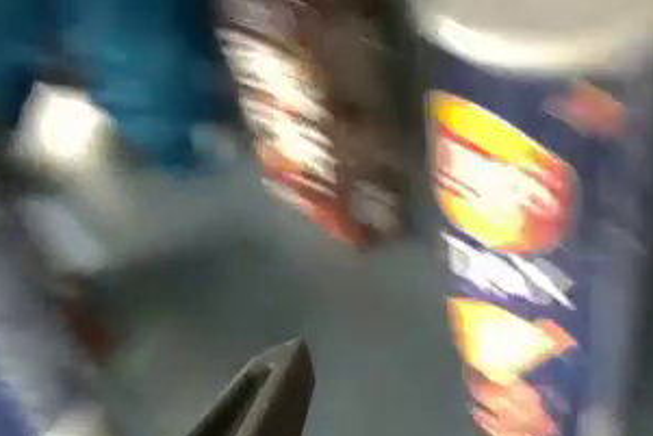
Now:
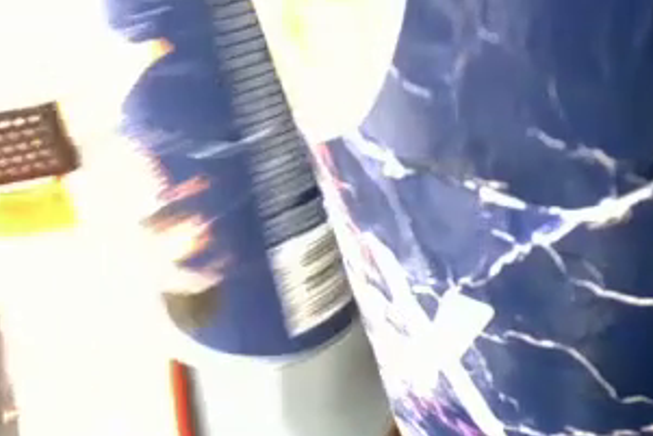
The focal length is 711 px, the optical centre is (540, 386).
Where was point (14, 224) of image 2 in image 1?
out of view
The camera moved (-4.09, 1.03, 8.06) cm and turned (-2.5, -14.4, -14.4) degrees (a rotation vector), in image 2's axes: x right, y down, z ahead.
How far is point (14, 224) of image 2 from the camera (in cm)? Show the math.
Match in image 1: out of view, so can't triangulate
Depth by eye ≈ 57.1 cm
